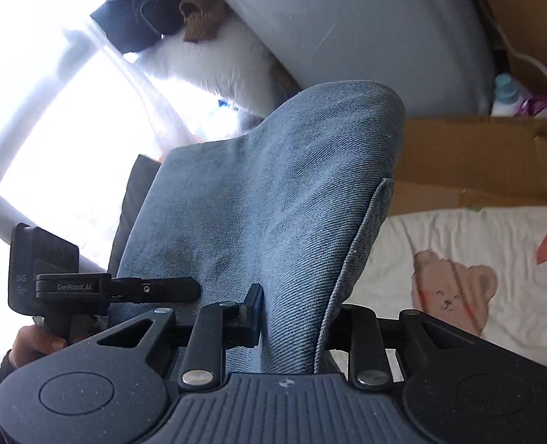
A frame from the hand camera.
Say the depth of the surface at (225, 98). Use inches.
30.1 in or so.
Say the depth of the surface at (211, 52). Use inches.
26.4 in or so.
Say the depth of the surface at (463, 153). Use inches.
21.3 in or so.
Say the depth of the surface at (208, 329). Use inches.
3.0 in or so.
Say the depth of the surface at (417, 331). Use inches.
2.8 in or so.
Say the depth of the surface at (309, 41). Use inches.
22.6 in or so.
